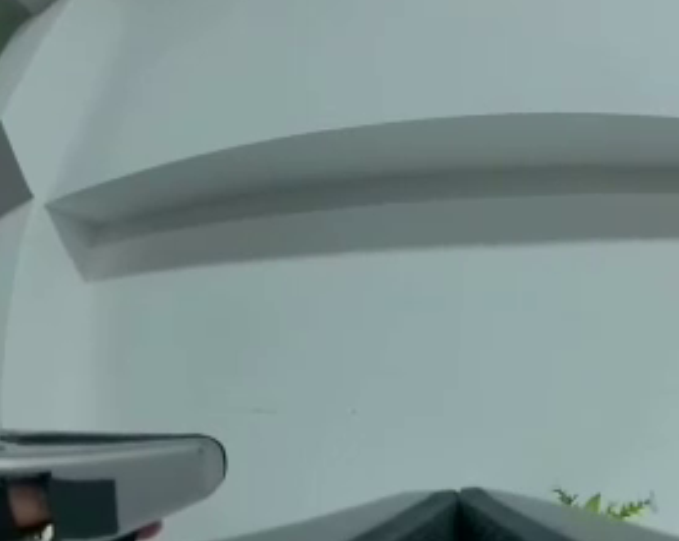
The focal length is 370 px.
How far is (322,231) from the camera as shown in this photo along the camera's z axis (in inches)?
28.54

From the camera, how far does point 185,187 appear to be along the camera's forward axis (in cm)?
79.2

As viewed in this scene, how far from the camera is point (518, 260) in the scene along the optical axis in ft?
1.902

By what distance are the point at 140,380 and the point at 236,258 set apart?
1.128ft

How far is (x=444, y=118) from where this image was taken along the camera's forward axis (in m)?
0.529

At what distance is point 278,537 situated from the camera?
7.7 cm

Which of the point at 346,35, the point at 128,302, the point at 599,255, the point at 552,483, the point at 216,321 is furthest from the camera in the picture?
the point at 128,302

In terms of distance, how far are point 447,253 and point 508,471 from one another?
1.266 ft

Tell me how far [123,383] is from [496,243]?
0.842 meters

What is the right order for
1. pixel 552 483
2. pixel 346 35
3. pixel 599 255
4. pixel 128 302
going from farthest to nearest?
pixel 128 302 → pixel 346 35 → pixel 599 255 → pixel 552 483

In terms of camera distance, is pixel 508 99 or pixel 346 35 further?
pixel 346 35

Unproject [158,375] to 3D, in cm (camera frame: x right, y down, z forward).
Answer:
(-39.2, 21.2, 77.5)

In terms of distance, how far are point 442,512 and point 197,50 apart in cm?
98.2

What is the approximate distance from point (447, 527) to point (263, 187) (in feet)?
2.496

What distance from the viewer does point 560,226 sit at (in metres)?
0.570

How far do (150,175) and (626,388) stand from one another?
3.143ft

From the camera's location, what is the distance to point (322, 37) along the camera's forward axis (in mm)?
672

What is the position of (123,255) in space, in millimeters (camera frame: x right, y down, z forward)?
(-530, -42, 907)

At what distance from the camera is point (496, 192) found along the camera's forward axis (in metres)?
0.629

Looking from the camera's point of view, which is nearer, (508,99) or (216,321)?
(508,99)

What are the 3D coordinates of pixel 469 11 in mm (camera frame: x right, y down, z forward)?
(207, -487, 586)

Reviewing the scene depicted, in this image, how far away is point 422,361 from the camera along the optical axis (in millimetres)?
590

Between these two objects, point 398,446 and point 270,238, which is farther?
point 270,238
